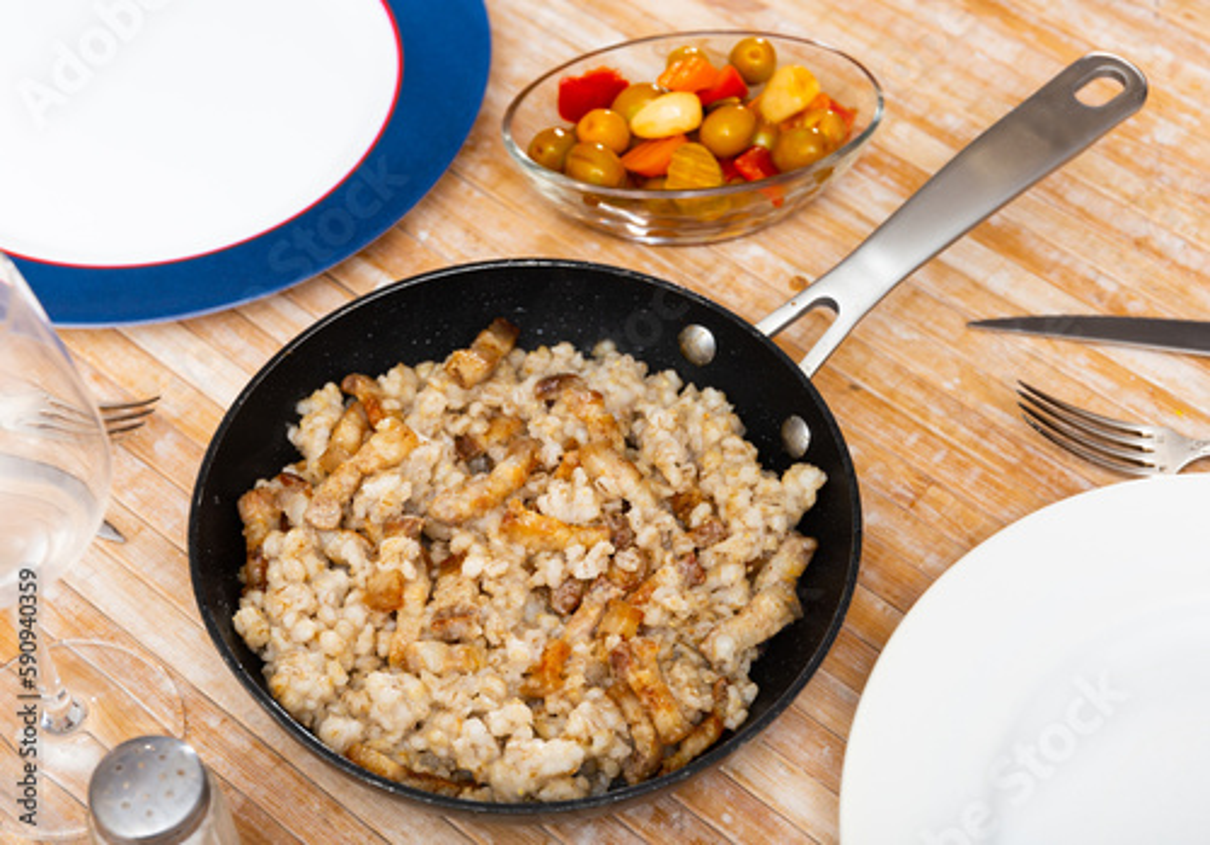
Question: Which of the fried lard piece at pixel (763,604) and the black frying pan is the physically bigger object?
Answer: The black frying pan.

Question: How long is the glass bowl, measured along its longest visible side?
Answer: About 5.3 in.

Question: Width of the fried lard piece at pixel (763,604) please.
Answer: About 0.6 in.

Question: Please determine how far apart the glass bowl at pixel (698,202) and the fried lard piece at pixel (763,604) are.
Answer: About 6.4 in.

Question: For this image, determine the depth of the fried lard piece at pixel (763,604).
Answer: About 23.0 in.

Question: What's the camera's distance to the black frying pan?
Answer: About 26.0 in.

